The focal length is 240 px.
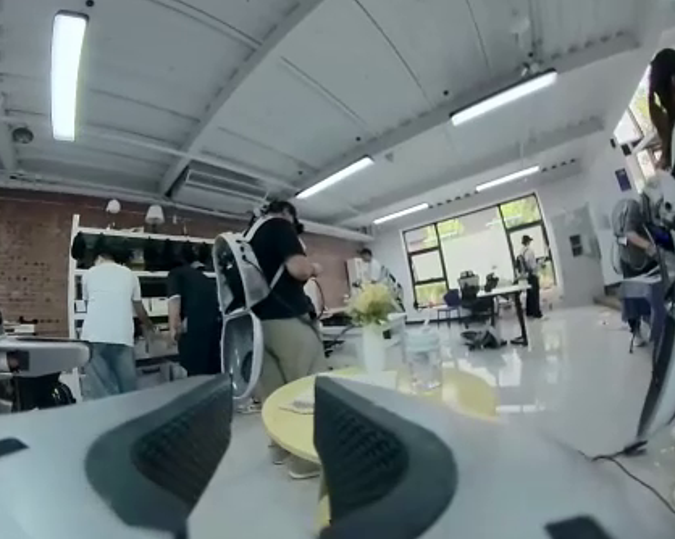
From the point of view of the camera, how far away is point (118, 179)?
2.295 meters

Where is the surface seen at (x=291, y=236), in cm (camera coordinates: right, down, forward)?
(-24.6, -18.1, 130.0)

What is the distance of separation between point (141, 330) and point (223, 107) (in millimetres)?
2354

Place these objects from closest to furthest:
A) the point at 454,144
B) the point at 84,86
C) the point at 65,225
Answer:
the point at 84,86 < the point at 65,225 < the point at 454,144

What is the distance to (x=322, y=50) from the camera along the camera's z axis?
63.34 inches

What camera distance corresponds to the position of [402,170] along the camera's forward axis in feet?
13.482

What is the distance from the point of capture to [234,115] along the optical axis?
2.079 metres

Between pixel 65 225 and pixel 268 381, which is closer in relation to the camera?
pixel 268 381

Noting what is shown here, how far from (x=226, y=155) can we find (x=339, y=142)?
150.0 centimetres

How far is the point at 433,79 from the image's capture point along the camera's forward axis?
2.142 metres

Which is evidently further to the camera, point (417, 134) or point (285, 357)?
point (417, 134)

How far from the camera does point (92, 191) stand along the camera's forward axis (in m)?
1.902

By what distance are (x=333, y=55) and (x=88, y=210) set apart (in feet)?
10.573

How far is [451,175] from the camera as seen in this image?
439.6 centimetres

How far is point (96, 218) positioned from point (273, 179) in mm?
2474

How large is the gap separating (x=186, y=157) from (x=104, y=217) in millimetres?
1355

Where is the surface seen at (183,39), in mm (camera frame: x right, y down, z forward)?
(-1015, -1718, 1103)

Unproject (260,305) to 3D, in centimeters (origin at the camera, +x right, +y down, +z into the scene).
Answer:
(-39.9, 19.8, 123.5)

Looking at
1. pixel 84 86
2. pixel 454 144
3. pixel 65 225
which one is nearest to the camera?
pixel 84 86

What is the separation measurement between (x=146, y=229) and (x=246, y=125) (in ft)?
5.509

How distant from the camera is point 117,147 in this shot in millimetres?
1839

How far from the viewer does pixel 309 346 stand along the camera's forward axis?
129.5 cm

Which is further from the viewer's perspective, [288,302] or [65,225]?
[65,225]
